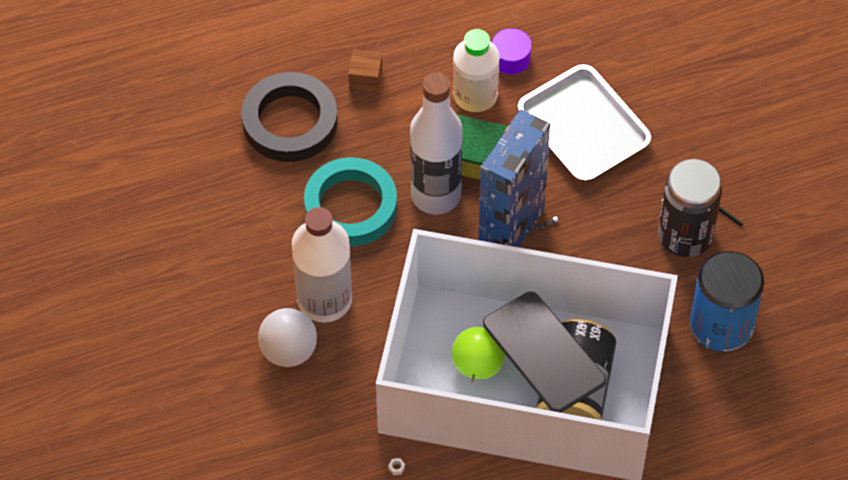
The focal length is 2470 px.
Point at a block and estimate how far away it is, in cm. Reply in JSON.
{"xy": [365, 71], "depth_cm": 299.0}
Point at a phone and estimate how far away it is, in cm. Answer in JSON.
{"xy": [544, 352], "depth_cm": 274.3}
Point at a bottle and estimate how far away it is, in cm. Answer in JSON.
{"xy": [476, 72], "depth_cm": 293.4}
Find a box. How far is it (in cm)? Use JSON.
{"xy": [514, 181], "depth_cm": 274.3}
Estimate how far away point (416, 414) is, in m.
2.721
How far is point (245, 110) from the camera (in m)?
2.976
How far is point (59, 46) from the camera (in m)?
3.055
